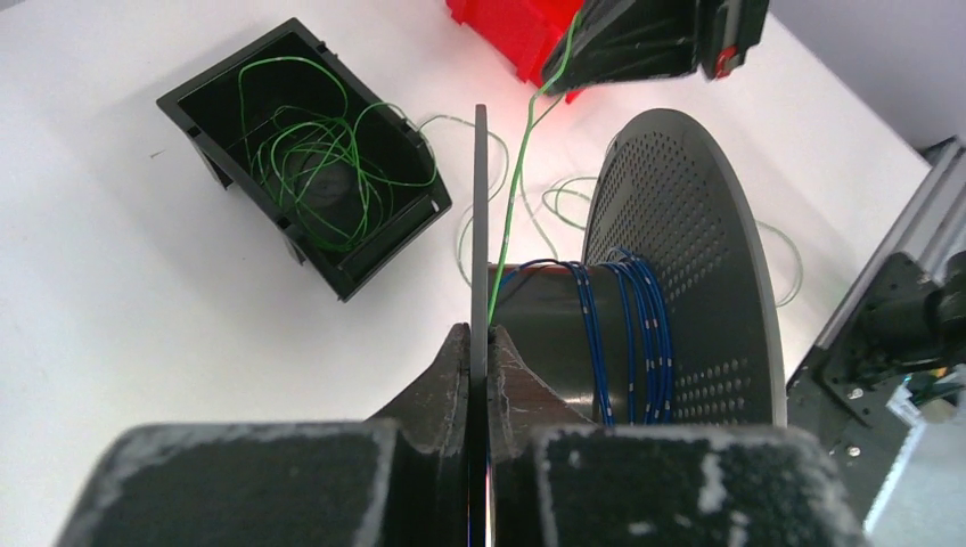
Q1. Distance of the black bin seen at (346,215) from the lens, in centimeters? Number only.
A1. 41.5

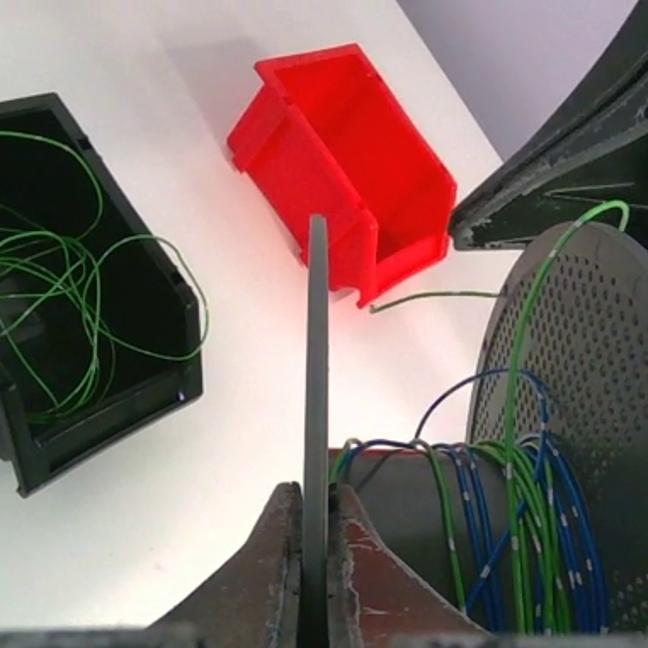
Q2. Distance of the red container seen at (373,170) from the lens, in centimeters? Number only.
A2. 61.4

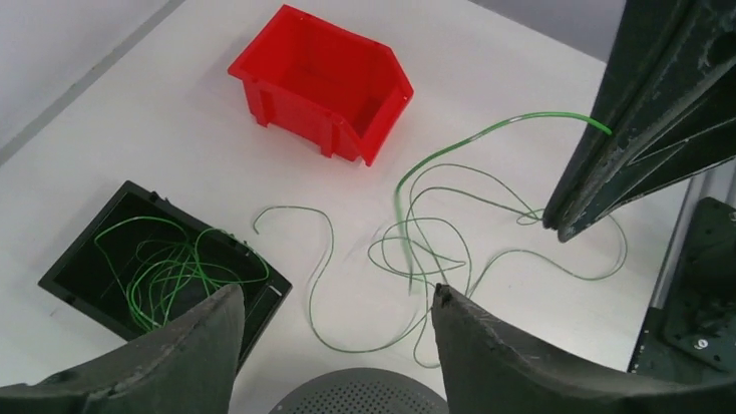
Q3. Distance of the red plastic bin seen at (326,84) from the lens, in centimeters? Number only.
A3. 56.1

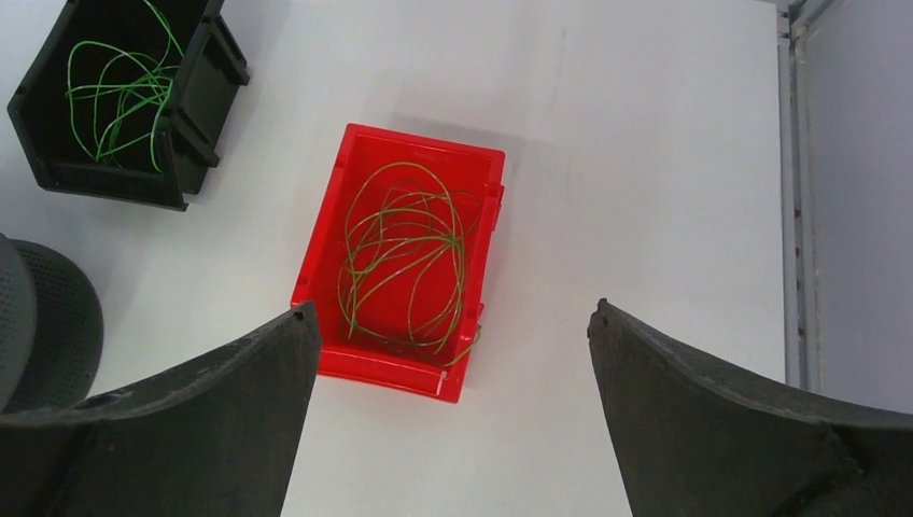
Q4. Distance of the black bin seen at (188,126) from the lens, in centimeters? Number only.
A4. 36.0

